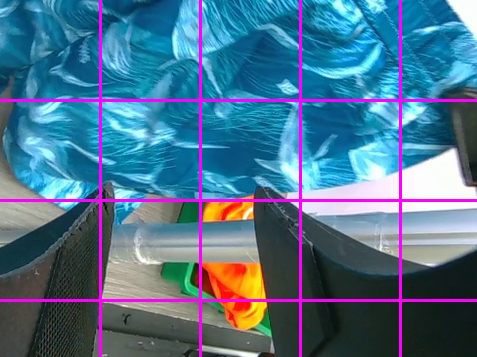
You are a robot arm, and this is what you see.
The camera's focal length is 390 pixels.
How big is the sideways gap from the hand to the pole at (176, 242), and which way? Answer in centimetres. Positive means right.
-0.8
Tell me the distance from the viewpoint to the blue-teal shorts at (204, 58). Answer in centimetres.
24.1
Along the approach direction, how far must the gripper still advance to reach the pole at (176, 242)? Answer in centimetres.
1.4
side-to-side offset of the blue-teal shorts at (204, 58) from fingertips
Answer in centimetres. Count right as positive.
1.0
